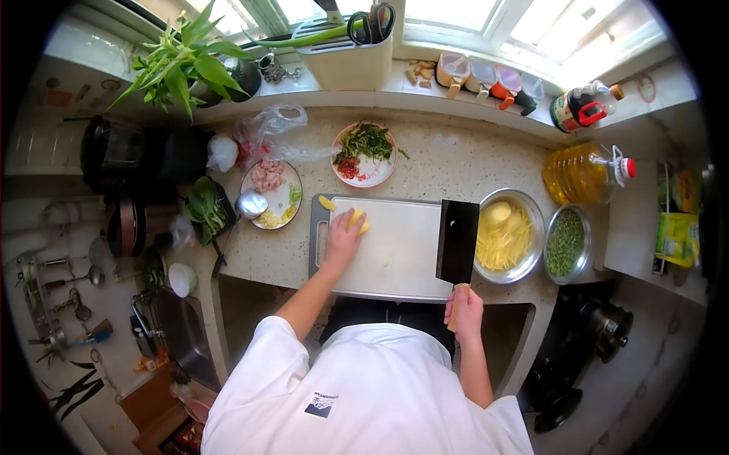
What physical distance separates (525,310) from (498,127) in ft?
2.494

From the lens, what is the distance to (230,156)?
0.603m

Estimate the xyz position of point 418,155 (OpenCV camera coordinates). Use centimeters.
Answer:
(16.9, -18.8, 62.7)

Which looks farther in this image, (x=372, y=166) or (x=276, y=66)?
(x=372, y=166)

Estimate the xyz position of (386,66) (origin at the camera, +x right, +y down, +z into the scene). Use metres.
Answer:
(0.060, -0.330, 0.414)

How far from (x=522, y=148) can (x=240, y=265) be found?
0.991 m

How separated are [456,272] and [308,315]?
12.91 inches

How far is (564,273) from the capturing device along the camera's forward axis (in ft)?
1.789

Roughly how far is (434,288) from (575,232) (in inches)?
21.03

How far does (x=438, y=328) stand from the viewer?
1.946 feet

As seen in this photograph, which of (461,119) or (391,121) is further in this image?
(391,121)

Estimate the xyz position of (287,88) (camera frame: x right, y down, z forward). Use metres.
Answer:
(-0.180, -0.342, 0.509)

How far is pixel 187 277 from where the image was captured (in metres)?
0.681

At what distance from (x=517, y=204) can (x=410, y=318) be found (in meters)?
0.449

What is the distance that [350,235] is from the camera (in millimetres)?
591

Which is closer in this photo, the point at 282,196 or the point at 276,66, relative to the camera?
the point at 276,66

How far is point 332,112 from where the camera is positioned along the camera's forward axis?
605 mm

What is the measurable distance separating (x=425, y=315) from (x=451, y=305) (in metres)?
0.197

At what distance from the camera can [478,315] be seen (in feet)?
1.366

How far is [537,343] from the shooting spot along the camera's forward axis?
0.609 metres

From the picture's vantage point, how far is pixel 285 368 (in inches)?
11.18
